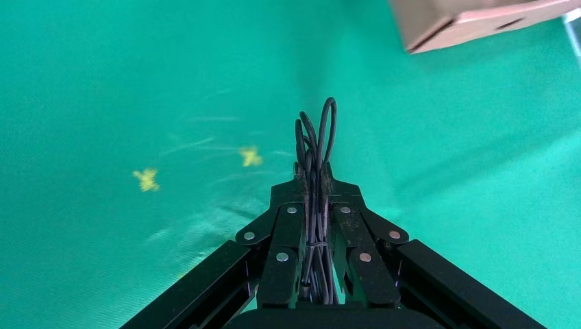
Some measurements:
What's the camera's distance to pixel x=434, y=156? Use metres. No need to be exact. Its depth is about 0.23 metres.
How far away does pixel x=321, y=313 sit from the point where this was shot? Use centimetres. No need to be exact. About 7 centimetres.
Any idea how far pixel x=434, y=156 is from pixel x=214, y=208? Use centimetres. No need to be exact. Best guess: 17 centimetres.
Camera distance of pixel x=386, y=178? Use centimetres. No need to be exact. The depth is 22 centimetres.
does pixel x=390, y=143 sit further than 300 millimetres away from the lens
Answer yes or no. No.
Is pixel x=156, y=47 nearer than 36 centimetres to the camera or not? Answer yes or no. Yes.
